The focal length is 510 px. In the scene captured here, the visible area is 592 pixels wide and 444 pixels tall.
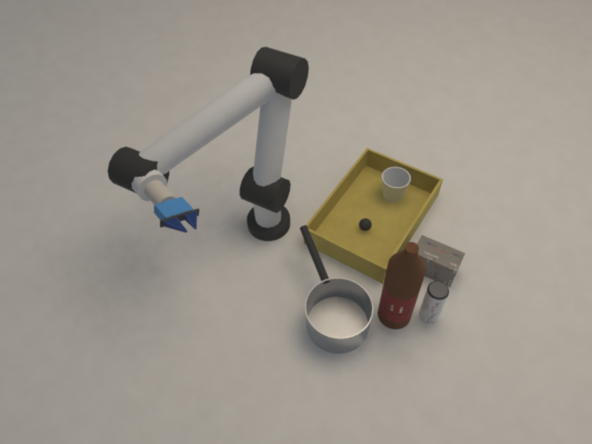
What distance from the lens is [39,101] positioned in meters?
1.946

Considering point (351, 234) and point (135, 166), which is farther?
point (351, 234)

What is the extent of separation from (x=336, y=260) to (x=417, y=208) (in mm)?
318

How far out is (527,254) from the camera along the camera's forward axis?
147.1 centimetres

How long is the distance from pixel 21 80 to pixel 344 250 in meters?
1.507

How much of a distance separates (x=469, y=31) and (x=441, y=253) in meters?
1.225

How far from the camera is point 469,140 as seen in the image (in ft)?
5.775

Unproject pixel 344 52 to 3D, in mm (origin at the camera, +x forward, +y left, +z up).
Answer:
(2087, -197, 687)

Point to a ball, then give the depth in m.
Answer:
(365,224), 1.504 m

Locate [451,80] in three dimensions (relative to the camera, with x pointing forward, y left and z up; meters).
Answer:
(1.962, -0.592, 0.541)

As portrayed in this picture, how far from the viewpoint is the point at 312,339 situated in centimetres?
131.2

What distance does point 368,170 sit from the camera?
168.1 centimetres

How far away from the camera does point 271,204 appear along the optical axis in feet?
4.535

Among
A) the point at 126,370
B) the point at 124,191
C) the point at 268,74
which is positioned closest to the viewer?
the point at 268,74

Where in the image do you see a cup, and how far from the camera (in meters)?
(394, 180), 1.610 meters

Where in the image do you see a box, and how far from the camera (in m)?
[439, 260], 1.368 m

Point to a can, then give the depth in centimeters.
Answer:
(434, 302), 125.6 centimeters

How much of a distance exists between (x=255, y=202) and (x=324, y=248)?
0.780ft

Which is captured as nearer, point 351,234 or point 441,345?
point 441,345

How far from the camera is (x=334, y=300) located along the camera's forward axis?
4.560 feet

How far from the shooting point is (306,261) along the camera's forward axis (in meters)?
1.474
